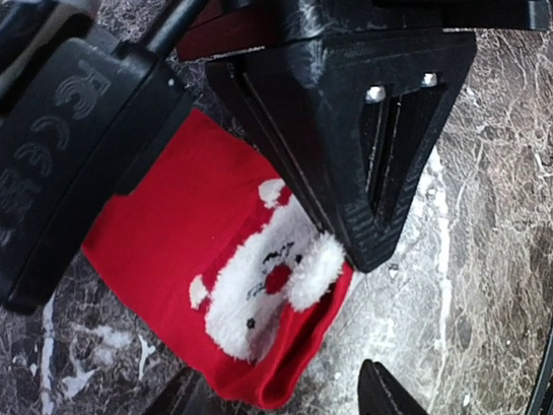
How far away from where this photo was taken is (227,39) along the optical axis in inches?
2.62

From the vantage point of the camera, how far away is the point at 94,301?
127mm

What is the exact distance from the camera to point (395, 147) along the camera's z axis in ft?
0.33

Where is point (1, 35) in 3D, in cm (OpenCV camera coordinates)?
(-3.4, -2.1, 2.9)

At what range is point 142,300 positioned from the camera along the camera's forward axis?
12.4 cm

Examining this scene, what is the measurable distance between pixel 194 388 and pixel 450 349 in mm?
110

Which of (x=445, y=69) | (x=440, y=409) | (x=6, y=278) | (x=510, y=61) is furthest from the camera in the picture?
(x=510, y=61)

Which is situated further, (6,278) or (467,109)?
(467,109)

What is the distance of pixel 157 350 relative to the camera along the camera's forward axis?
0.12 metres

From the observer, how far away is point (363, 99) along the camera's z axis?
0.221 feet

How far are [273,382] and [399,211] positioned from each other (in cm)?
6.6

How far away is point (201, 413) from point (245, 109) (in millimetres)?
84

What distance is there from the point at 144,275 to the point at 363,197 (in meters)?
0.09

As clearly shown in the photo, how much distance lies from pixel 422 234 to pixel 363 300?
39 millimetres

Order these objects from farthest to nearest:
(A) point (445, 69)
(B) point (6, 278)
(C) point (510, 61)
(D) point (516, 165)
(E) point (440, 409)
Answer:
(C) point (510, 61), (D) point (516, 165), (E) point (440, 409), (A) point (445, 69), (B) point (6, 278)

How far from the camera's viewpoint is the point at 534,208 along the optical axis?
150 mm

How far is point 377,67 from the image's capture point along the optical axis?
0.215ft

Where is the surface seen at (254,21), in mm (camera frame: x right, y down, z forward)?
(-4, -34, 57)

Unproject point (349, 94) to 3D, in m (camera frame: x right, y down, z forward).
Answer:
(0.014, -0.022, 0.064)

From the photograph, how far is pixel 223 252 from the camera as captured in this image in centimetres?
12.7

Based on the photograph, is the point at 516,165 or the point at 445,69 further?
the point at 516,165

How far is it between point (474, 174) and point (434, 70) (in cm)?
9.6

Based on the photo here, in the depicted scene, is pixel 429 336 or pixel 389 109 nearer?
pixel 389 109
